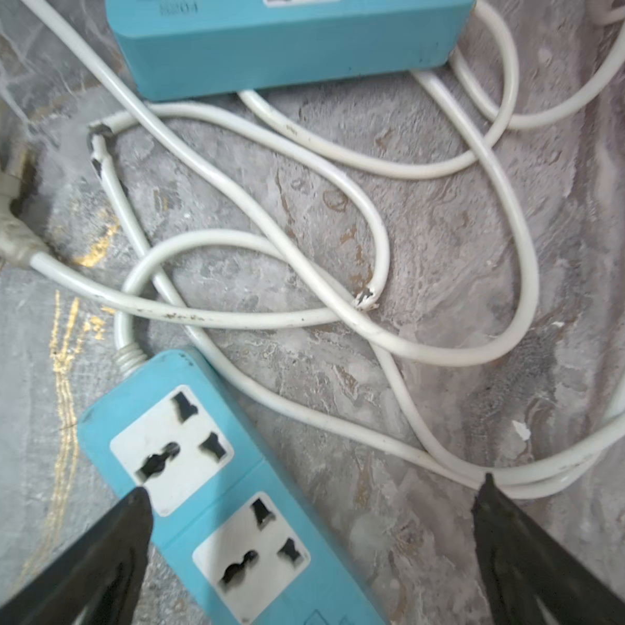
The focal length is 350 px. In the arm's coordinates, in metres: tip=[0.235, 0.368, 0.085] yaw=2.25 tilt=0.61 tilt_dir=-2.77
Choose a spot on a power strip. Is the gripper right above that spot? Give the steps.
Power strip: pixel (195, 46)
Spot straight below the gripper: (286, 441)
Gap right in the image ≈ -0.043 m
Gap up in the image ≈ 0.153 m
Image right, in the arm's axes = (cos(yaw), sin(yaw)) = (cos(2.25), sin(2.25)) = (-0.628, 0.778)
Image up, in the arm's axes = (-sin(yaw), cos(yaw)) = (-0.778, -0.628)
Move = gap right × image right + gap up × image up = -0.043 × (-0.628, 0.778) + 0.153 × (-0.778, -0.628) = (-0.092, -0.130) m
Goal = tip + move = (0.235, 0.368) + (-0.092, -0.130) = (0.143, 0.238) m
Length of the move = √((-0.092)² + (-0.130)²) = 0.159 m
Lined up (within 0.02 m)? 0.159 ≥ 0.02, so no
